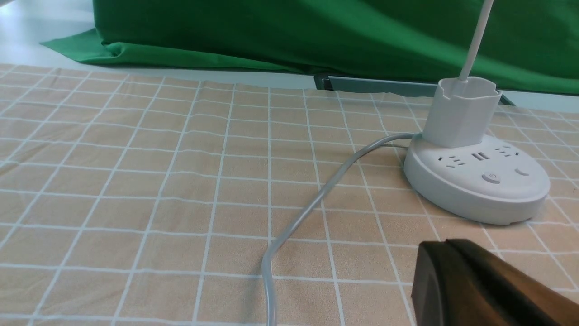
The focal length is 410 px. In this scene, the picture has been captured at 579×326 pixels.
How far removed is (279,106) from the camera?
543mm

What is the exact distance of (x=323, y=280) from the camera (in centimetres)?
30.4

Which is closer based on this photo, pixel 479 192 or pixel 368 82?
pixel 479 192

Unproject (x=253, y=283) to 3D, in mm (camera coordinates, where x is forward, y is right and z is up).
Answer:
(294, -27, -83)

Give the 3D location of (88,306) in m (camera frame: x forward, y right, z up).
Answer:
(0.263, -0.130, -0.089)

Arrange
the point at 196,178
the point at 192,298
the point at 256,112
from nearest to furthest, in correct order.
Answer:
the point at 192,298 → the point at 196,178 → the point at 256,112

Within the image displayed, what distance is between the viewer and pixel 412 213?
38.2 cm

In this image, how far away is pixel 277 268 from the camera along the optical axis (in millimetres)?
308

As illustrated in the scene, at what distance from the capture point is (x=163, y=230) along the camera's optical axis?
1.075ft

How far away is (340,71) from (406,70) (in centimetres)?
9.8

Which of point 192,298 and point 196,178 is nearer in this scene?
point 192,298

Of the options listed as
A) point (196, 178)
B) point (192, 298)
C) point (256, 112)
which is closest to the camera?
point (192, 298)

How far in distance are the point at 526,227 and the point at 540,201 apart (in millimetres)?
28

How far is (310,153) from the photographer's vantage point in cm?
45.3

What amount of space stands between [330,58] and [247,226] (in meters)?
0.354

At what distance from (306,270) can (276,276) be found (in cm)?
2.4

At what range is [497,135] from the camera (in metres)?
0.522

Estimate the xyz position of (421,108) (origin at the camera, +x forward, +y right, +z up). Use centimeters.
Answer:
(58.1, 18.5, 8.5)

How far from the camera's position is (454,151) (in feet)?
1.330

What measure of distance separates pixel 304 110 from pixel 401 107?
0.467 feet

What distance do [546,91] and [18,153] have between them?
0.717 meters

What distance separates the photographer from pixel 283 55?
0.610 metres

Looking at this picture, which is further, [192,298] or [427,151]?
[427,151]
